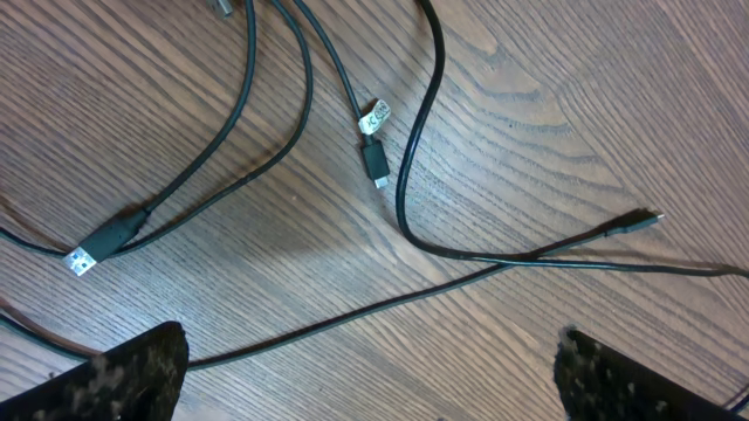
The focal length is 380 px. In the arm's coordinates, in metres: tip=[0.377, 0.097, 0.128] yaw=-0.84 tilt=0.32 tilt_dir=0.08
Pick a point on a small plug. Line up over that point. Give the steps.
Small plug: at (372, 151)
Spot straight below the gripper: (329, 222)
Offset right in the image: about 0.024 m
Offset up in the image: about 0.042 m
Image right, in the arm's axes = (cos(yaw), sin(yaw)) = (cos(-0.84), sin(-0.84)) = (0.667, -0.745)
Image up, in the arm's axes = (-sin(yaw), cos(yaw)) = (0.745, 0.667)
Move = offset right * image right + offset up * image up = 0.024 * (0.667, -0.745) + 0.042 * (0.745, 0.667) = (0.047, 0.010) m
Goal = tip + move = (0.377, 0.097) + (0.047, 0.010) = (0.424, 0.107) m
Distance to move = sqrt(0.047^2 + 0.010^2) = 0.048 m
Lined up already (within 0.02 m)? 0.048 >= 0.02, so no
